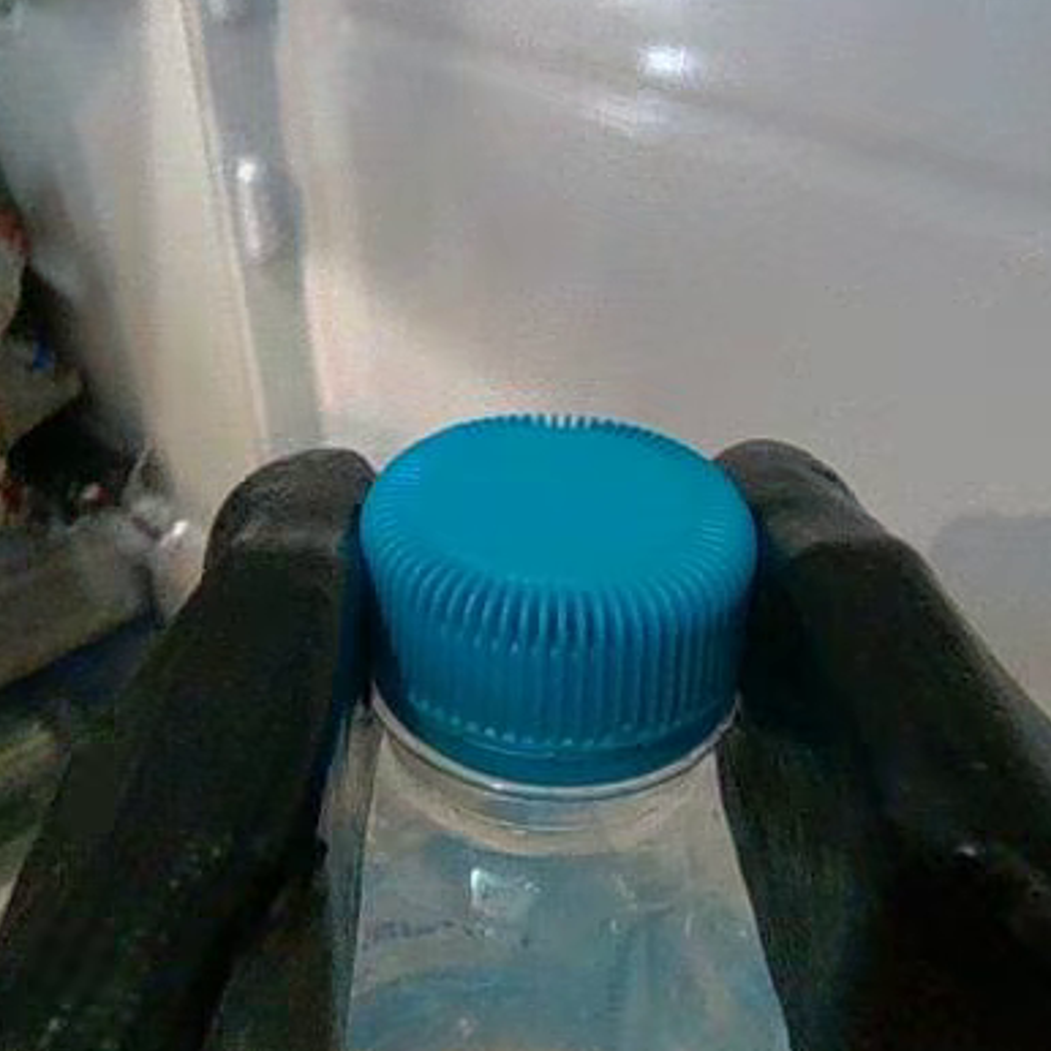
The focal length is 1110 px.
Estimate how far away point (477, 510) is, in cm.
8.0
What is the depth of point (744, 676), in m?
0.081
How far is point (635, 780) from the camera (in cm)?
7.6
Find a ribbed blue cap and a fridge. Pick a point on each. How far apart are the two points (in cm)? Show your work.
Ribbed blue cap: pixel (562, 562), depth: about 7.4 cm
Fridge: pixel (872, 126), depth: about 17.8 cm
Gap in the image plane: about 8.3 cm
Depth gap = 17.8 - 7.4 = 10.4 cm
Total distance = sqrt(gap in the image plane^2 + depth gap^2) = sqrt(8.3^2 + 10.4^2) = 13.3 cm
